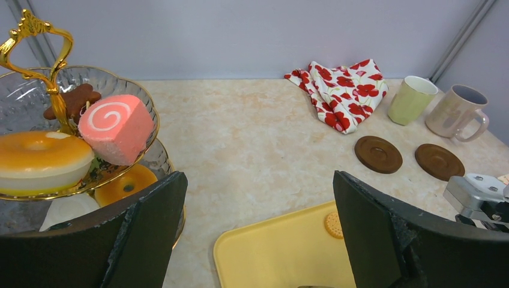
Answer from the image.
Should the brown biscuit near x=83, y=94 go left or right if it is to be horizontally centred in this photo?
right

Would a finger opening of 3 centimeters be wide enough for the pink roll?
No.

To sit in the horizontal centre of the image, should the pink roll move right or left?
right

